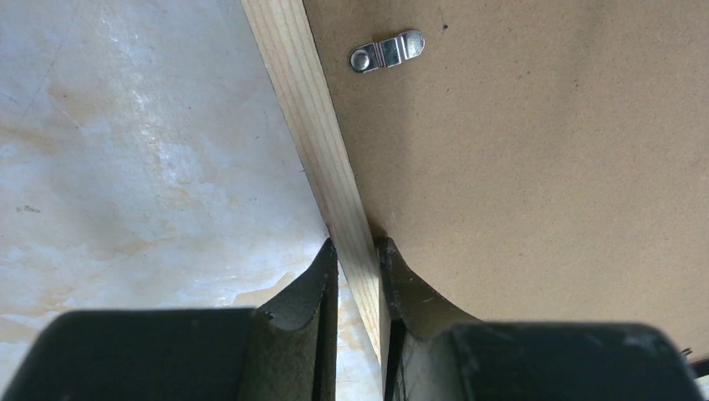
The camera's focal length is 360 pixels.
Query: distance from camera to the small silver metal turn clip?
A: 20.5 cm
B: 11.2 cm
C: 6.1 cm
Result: B
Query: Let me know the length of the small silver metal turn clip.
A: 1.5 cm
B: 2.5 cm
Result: B
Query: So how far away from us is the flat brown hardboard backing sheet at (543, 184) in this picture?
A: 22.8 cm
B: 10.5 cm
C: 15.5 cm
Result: C
